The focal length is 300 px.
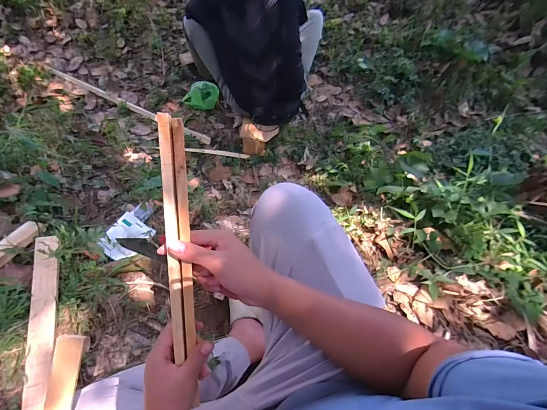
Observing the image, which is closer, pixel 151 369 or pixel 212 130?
pixel 151 369

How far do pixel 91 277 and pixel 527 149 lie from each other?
2.305 metres

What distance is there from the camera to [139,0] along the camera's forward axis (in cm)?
206.7

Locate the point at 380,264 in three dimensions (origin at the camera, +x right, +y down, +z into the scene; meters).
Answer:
(0.394, 0.223, 1.119)

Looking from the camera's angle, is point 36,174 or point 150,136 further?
point 150,136

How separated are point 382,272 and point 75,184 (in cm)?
125.4

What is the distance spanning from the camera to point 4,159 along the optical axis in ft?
3.357

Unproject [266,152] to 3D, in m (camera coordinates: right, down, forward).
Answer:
(-0.041, -0.281, 1.604)

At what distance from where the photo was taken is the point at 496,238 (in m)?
1.168

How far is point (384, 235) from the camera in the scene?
1.187 m

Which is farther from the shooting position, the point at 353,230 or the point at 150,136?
the point at 150,136

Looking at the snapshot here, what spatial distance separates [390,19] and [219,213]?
2230 millimetres

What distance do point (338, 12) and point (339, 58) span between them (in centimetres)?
61.5

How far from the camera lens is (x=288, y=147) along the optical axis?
1660 mm

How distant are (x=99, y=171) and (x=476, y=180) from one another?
1.500 metres

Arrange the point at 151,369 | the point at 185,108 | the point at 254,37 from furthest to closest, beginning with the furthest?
the point at 185,108
the point at 254,37
the point at 151,369

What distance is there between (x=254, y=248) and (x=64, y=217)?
83.5cm

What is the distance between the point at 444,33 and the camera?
2.135 m

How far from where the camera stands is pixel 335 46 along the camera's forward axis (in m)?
2.074

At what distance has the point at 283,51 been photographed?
1347 mm

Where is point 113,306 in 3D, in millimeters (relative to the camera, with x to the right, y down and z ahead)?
(-435, 277, 766)

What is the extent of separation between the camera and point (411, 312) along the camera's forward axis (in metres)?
0.991

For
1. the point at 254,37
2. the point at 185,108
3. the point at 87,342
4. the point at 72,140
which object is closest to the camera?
the point at 87,342
